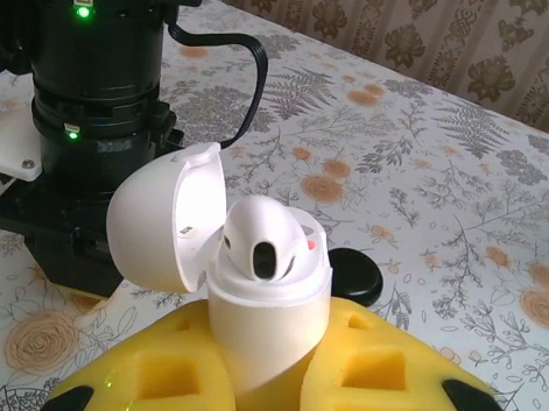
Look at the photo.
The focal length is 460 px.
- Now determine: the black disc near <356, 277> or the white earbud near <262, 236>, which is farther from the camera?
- The black disc.
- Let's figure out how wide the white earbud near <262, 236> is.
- Around 1.3 cm.
